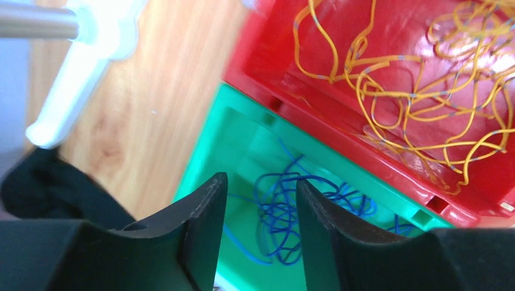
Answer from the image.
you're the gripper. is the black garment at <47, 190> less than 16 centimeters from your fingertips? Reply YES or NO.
NO
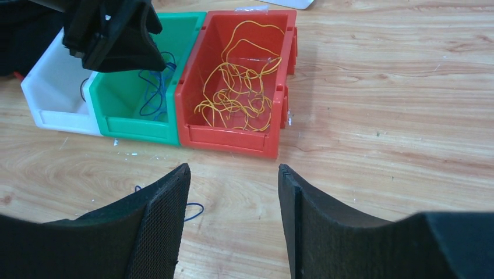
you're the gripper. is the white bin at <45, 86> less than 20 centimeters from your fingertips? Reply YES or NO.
NO
